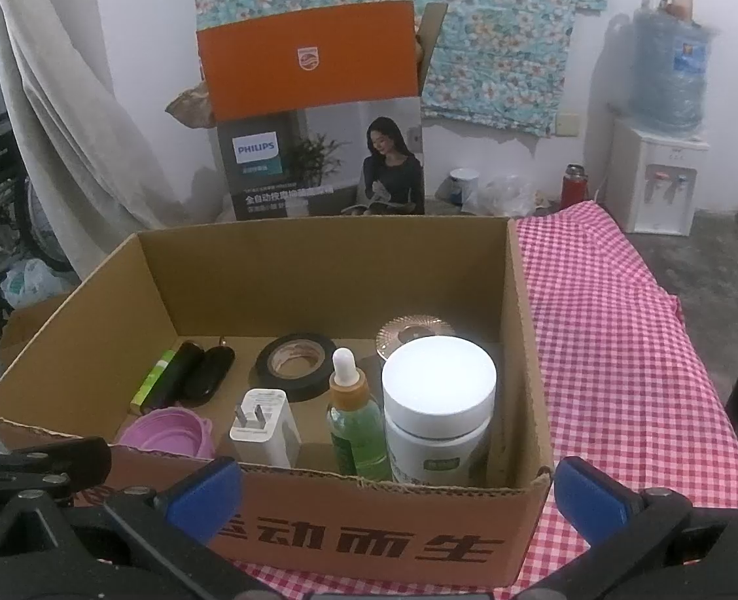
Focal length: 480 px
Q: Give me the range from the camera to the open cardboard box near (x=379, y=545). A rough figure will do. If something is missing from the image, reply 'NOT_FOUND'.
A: ~20 cm
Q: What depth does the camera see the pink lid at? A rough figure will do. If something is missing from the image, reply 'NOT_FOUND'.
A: ~32 cm
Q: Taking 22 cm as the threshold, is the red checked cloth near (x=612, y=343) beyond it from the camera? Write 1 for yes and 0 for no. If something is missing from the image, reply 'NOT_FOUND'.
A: 1
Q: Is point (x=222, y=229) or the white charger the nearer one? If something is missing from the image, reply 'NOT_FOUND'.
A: the white charger
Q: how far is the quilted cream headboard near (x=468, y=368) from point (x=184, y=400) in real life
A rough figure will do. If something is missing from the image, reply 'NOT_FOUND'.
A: NOT_FOUND
